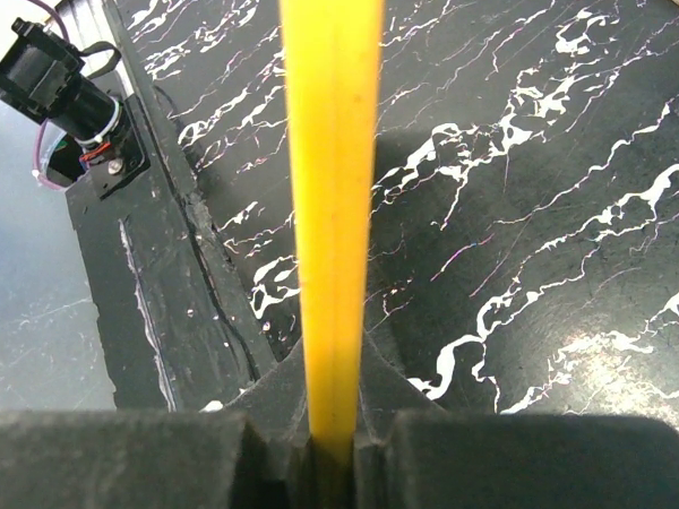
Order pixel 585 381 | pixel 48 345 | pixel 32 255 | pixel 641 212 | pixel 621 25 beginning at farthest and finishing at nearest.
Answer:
pixel 32 255 → pixel 48 345 → pixel 621 25 → pixel 641 212 → pixel 585 381

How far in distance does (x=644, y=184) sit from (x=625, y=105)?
2.45 inches

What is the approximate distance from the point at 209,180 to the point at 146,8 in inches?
13.00

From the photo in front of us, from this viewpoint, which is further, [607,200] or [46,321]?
[46,321]

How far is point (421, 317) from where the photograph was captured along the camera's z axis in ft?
1.102

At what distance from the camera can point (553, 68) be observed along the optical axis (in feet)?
1.200

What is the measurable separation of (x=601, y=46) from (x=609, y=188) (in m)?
0.116

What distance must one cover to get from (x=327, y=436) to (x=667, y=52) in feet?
1.252

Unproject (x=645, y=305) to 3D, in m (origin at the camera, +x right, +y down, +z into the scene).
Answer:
(0.179, 0.030, 0.283)

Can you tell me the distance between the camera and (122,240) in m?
0.493

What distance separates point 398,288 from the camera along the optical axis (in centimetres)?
35.1

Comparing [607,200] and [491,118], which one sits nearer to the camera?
[607,200]

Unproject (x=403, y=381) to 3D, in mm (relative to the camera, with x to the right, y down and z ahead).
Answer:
(12, 25, 94)

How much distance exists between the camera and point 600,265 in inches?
11.86

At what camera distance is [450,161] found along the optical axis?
372mm

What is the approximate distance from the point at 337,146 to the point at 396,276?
0.309m

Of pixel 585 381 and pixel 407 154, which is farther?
pixel 407 154

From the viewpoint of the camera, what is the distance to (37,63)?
46.0 cm

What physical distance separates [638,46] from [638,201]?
0.122 m

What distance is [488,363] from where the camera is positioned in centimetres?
30.7

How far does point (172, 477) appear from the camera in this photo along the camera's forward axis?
0.103ft

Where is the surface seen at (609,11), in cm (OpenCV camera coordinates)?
(20.1, -18.1, 36.5)

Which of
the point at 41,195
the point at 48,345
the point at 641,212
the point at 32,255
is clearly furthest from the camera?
the point at 41,195
